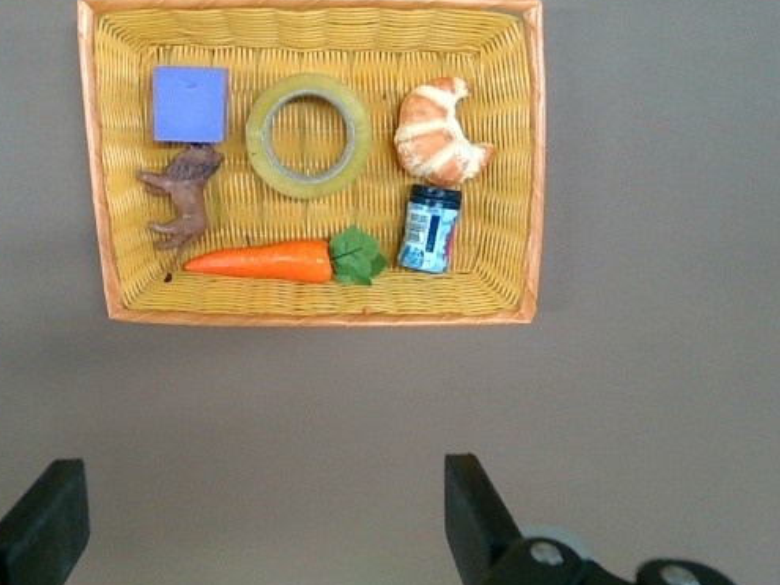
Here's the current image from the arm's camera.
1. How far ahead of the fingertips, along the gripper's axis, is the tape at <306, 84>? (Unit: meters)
roughly 0.411 m
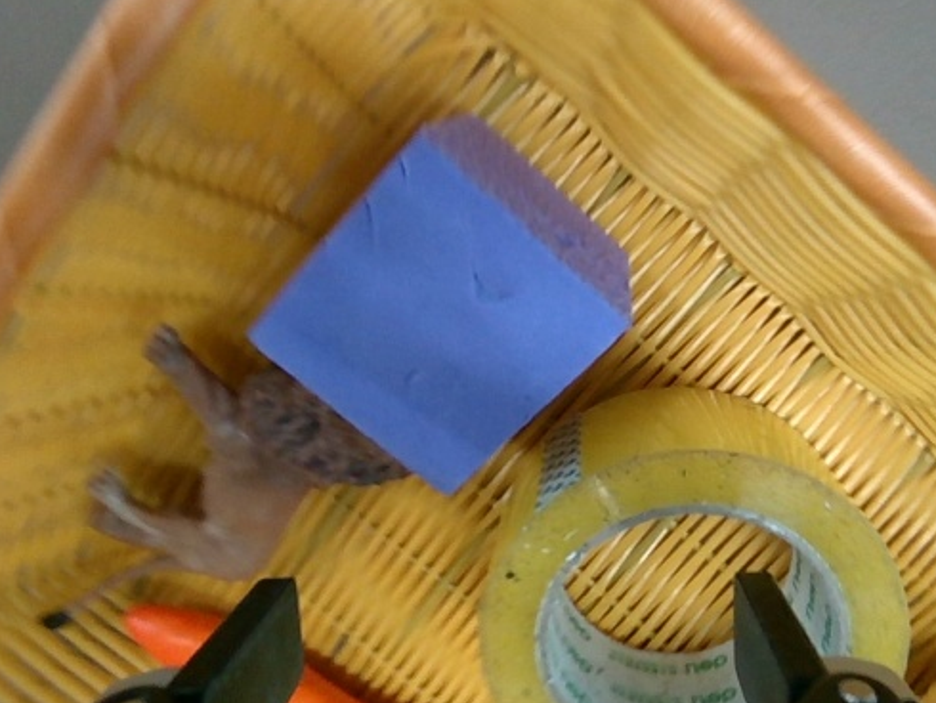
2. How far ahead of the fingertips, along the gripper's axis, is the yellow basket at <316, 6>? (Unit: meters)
roughly 0.023 m
